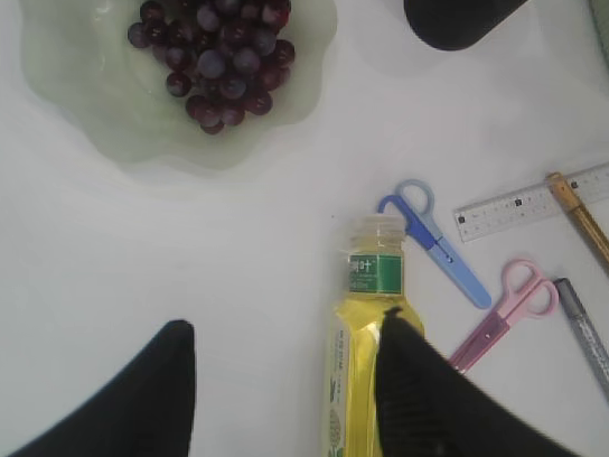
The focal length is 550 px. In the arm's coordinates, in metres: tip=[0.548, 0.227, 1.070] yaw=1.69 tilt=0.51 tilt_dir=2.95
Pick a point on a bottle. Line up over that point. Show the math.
Bottle: pixel (357, 379)
Where the gripper would land: (214, 299)
Gap right in the picture ≈ 0.097 m
Gap up in the picture ≈ -0.052 m
Picture right, in the arm's axes = (cos(yaw), sin(yaw)) = (cos(1.69), sin(1.69)) = (-0.119, 0.993)
Picture up, in the arm's axes = (-sin(yaw), cos(yaw)) = (-0.993, -0.119)
Move = gap right × picture right + gap up × picture up = 0.097 × (-0.119, 0.993) + (-0.052) × (-0.993, -0.119) = (0.040, 0.103) m
Goal = tip + move = (0.548, 0.227) + (0.040, 0.103) = (0.588, 0.330) m
Length of the move = √(0.040² + 0.103²) = 0.110 m
Lined up before moving (within 0.02 m)? 0.110 ≥ 0.02, so no
